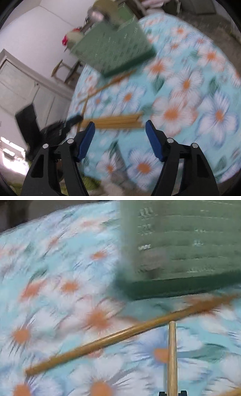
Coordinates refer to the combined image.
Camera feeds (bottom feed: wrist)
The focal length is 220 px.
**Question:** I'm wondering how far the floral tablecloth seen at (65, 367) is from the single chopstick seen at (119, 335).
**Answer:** 5.6 cm

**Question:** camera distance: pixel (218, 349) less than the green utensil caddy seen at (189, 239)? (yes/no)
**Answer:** yes

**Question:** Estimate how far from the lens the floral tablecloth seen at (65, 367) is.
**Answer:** 17.7 cm

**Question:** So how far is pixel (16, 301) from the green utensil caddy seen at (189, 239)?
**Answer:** 21.1 cm

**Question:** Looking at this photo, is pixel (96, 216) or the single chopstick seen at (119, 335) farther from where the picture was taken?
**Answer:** pixel (96, 216)

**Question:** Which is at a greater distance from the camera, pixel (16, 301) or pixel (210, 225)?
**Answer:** pixel (16, 301)

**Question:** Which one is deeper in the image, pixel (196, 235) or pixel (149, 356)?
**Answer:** pixel (196, 235)

